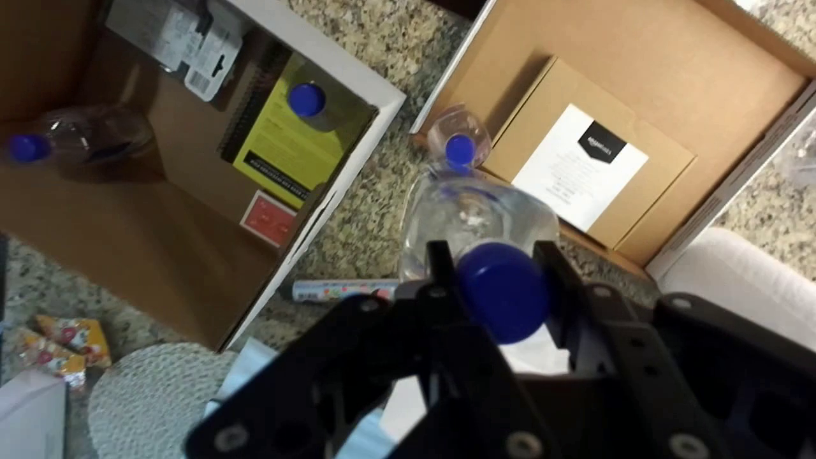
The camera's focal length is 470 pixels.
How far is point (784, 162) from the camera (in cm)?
62.6
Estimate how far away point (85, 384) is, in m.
0.69
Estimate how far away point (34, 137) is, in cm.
50.9
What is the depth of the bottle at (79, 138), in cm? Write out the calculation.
Physical size ≈ 7.3 cm
Edge pixels: (75, 107), (84, 165)
Size in pixels = sqrt((84 - 75)^2 + (165 - 107)^2) = 59 px
Distance = focal length * physical size / size in pixels = 470 * 7.3 / 59 = 58.2 cm
